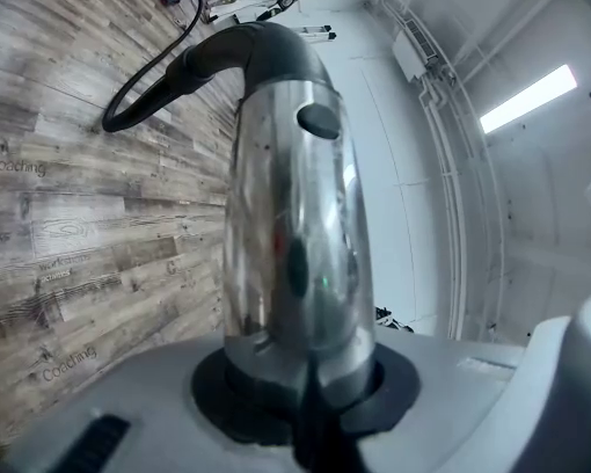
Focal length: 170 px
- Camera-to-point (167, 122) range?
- 0.81 metres.
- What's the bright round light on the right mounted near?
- It's rectangular, not round; it's near the pipes.
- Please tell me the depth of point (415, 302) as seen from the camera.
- 2.73 metres.
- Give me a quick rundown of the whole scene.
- A shiny metal cylinder with a curved black end and a black cord stands in the middle of the view, above a grey surface with a dark ring around its base. Behind it are a wood-plank pattern with printed words on the left and a pale wall on the right. Pipes and a bright rectangular light are also visible on the right.
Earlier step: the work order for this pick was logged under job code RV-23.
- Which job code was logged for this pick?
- The job code logged was RV-23.
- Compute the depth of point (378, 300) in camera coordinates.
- 2.81 metres.
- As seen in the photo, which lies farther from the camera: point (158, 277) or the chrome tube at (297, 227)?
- Point (158, 277).
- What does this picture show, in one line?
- A wide-angle close-up of a shiny metal cylinder with a curved black end and cord, in a room with a wood-plank pattern and pale walls.
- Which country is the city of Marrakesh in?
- Marrakesh is in Morocco.
